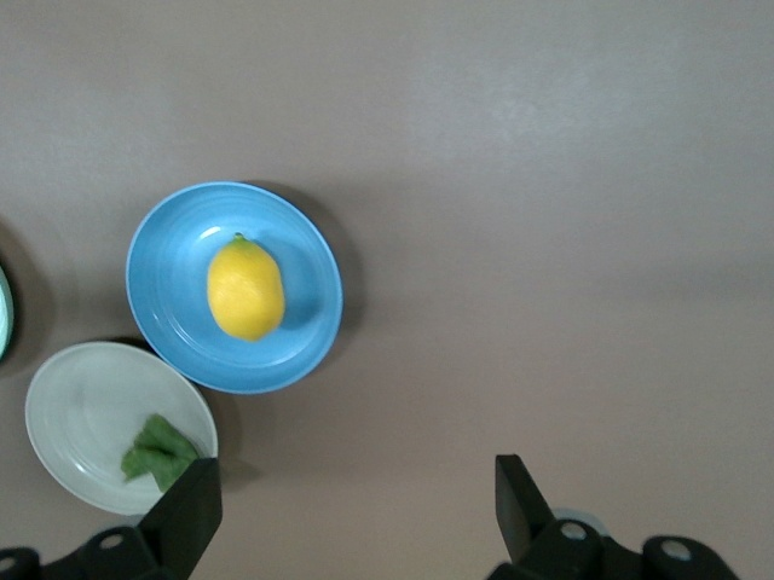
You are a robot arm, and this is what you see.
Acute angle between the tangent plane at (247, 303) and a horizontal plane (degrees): 14
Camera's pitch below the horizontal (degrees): 74
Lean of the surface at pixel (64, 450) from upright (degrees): 59
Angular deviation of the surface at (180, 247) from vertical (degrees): 70
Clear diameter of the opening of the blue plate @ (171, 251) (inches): 7.2
